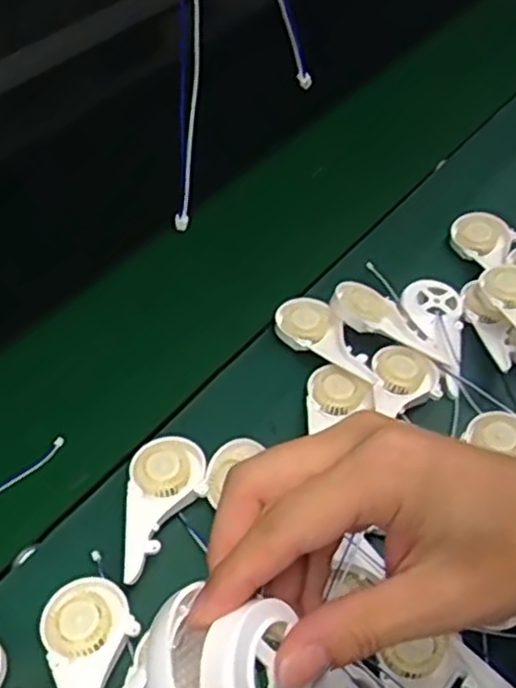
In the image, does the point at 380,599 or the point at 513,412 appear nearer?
the point at 380,599

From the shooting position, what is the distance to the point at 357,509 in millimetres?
213

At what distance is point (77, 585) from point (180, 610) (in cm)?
16.6

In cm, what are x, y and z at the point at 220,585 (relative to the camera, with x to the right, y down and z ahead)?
(-1.2, 7.4, 21.4)

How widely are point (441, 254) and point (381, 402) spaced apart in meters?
0.163

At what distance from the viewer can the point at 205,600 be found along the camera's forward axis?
0.702 ft

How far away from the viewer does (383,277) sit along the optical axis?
53.1cm

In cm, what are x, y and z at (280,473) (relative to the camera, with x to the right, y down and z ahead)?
(0.8, 4.4, 23.5)

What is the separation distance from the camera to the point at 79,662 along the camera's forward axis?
34.3 cm

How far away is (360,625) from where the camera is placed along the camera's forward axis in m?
0.217

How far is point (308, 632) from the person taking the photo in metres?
0.216

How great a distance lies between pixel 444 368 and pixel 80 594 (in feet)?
0.888

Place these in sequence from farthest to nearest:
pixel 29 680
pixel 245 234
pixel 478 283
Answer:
pixel 245 234
pixel 478 283
pixel 29 680

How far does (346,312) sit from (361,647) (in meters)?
0.295

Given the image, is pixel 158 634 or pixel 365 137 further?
pixel 365 137

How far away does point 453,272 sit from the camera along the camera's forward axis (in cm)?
54.2

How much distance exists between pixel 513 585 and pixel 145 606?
8.12 inches

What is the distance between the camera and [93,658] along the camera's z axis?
1.131ft

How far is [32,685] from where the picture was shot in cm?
33.6

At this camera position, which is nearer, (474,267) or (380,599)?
(380,599)

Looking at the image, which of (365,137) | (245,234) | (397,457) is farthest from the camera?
(365,137)

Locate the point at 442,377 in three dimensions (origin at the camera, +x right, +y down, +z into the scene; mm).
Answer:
(124, 23, 473)
